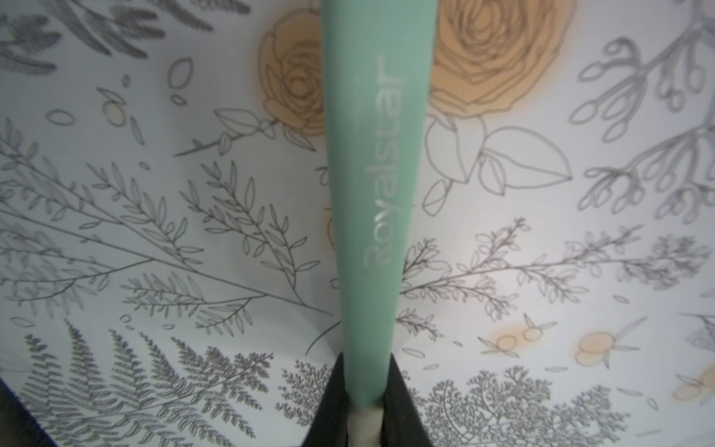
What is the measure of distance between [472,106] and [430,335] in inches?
2.82

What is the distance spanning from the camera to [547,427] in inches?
4.14

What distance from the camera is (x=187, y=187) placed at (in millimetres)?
76

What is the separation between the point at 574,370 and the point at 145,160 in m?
0.160

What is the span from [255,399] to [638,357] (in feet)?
0.492

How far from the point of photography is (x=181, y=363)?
10.5 centimetres

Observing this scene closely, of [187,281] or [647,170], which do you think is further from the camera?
[187,281]

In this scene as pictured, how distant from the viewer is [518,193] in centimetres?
7.1

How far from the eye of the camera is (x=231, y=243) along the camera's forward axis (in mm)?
83

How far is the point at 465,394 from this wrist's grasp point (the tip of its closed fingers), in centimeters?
4.5

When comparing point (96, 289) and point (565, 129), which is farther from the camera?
point (96, 289)

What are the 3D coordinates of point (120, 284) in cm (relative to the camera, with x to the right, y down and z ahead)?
(-8.8, 2.1, 9.2)

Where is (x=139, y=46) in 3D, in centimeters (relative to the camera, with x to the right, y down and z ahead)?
(-5.6, -4.2, 6.3)

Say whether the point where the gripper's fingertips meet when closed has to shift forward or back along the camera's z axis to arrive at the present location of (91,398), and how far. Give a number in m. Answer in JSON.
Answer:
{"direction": "forward", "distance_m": 0.023}

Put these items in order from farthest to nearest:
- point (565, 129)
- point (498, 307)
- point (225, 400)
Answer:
point (225, 400)
point (498, 307)
point (565, 129)

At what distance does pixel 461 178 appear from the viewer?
0.230 ft

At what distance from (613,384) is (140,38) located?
184 mm

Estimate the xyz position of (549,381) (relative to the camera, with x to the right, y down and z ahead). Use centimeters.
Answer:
(7.2, 5.7, 9.6)

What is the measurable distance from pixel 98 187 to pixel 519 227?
130mm

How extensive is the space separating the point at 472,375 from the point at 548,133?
8.4 cm

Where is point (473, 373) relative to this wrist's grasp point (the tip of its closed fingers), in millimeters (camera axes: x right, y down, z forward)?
(43, 4, 1)

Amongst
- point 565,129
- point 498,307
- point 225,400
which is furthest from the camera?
point 225,400

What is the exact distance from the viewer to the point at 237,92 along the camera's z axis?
2.59 inches

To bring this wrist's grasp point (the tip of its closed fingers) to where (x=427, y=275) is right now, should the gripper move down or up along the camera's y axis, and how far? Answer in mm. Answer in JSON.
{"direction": "up", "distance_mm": 34}

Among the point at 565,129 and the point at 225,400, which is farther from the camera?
the point at 225,400

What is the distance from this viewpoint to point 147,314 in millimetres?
96

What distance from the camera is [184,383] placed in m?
0.110
